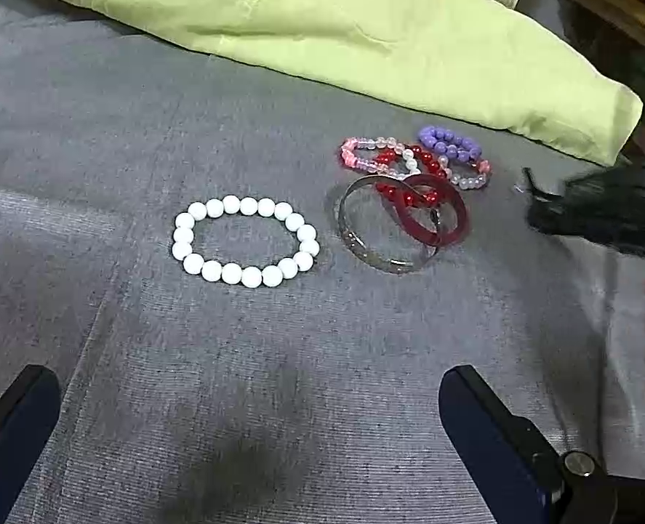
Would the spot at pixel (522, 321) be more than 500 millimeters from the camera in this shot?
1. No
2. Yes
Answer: 1
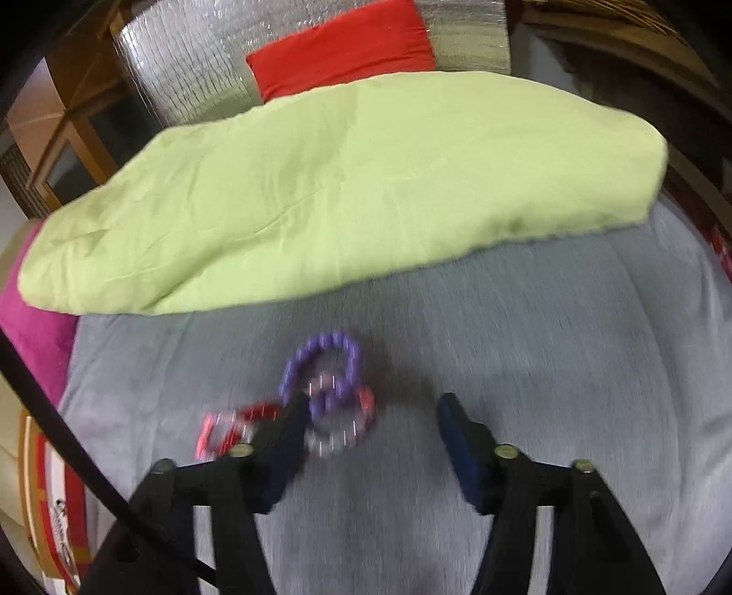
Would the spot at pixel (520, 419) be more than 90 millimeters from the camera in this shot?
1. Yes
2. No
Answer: 1
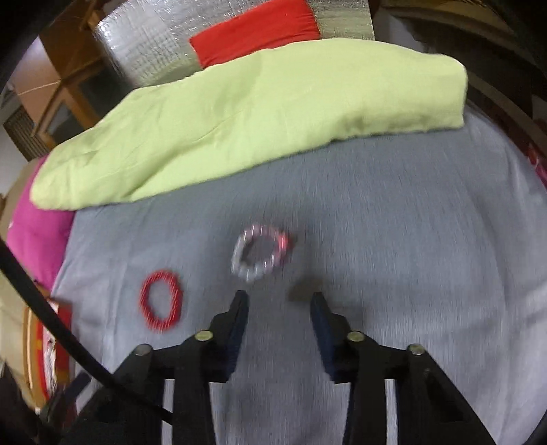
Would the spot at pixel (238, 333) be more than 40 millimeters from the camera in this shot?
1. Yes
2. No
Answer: 1
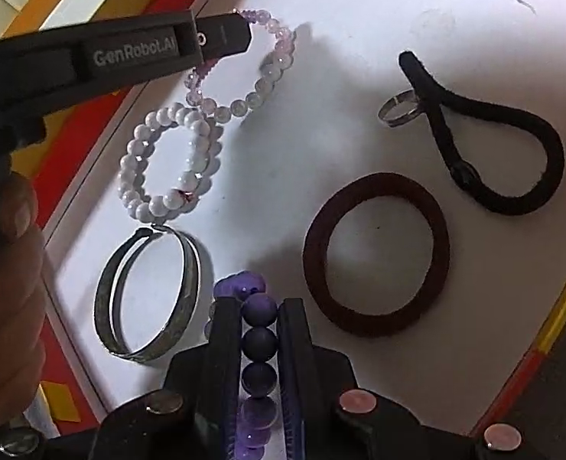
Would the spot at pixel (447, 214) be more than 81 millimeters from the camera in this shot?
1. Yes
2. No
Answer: 1
